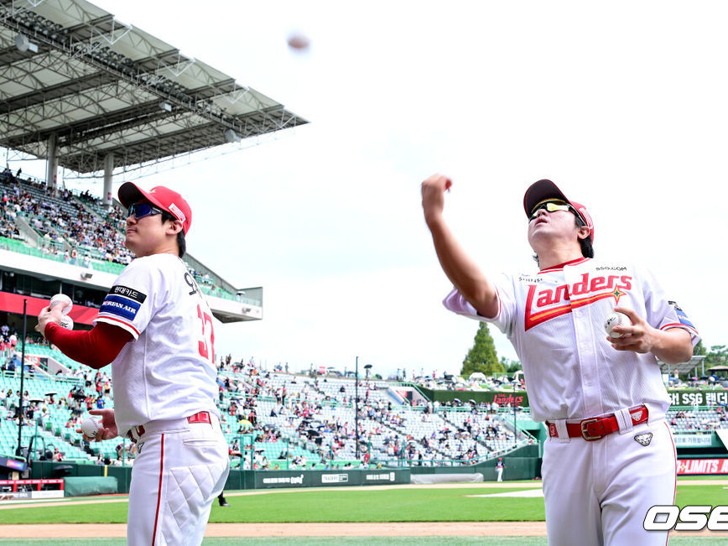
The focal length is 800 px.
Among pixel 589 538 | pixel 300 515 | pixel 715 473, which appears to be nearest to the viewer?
pixel 589 538

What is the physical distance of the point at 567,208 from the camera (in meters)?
3.75

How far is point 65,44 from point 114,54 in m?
2.48

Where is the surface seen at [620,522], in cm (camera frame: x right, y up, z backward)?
(99, -97, -310)

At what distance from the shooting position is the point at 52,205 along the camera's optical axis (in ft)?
160

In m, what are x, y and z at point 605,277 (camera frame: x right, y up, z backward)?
(1.05, -0.02, -3.49)

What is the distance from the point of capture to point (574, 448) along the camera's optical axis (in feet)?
10.7

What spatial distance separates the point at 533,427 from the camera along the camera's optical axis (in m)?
53.9

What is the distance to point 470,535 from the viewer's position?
1195cm

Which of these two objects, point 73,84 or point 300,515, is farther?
point 73,84

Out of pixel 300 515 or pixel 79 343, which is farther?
pixel 300 515

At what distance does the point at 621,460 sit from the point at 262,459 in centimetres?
3417

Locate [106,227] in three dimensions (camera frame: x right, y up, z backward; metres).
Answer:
(-16.65, 2.93, -51.73)

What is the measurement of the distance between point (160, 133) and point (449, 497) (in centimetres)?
3522

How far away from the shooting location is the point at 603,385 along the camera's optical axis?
3298mm

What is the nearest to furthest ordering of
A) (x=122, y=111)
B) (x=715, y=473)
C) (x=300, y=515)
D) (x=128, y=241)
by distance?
(x=128, y=241), (x=300, y=515), (x=715, y=473), (x=122, y=111)

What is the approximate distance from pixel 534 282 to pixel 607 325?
0.59 m

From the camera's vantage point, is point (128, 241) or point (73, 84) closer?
point (128, 241)

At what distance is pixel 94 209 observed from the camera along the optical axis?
53.2 meters

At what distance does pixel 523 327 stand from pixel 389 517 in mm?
12883

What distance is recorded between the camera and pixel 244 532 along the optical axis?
13.1 metres

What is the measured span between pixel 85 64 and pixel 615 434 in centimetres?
4182

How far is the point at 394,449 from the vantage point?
44.3m
